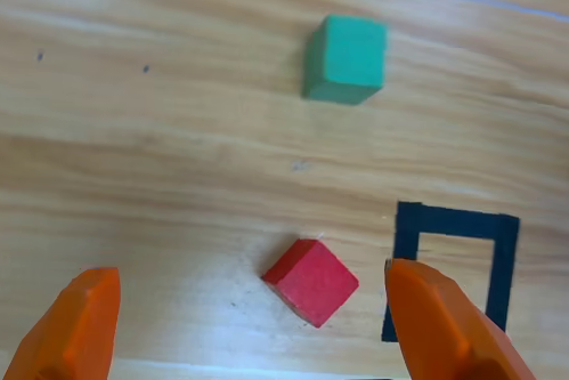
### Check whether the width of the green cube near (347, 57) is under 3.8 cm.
Nope

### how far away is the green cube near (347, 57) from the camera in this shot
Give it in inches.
The depth is 10.8 in.

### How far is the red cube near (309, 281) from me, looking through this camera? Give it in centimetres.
Maybe 27.6 cm.

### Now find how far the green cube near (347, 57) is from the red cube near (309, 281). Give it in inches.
Somewhere around 5.5 in.

